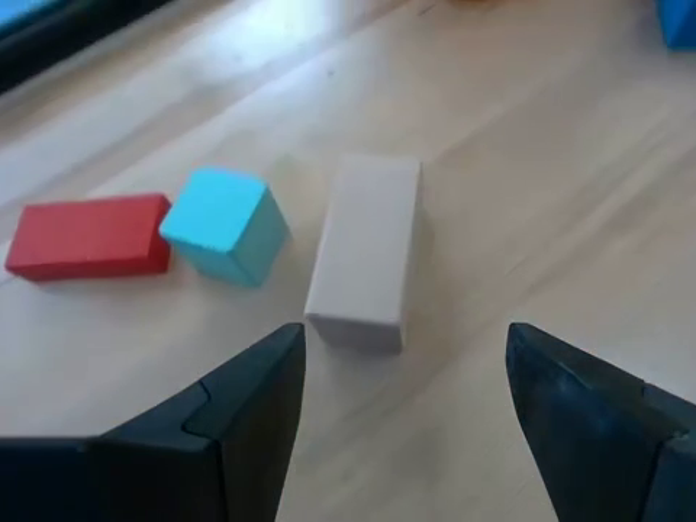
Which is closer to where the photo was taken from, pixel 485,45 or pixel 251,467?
pixel 251,467
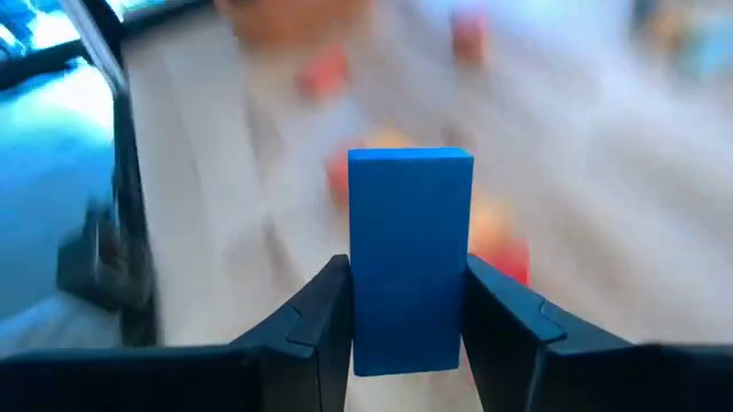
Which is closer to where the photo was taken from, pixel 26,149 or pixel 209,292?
pixel 209,292
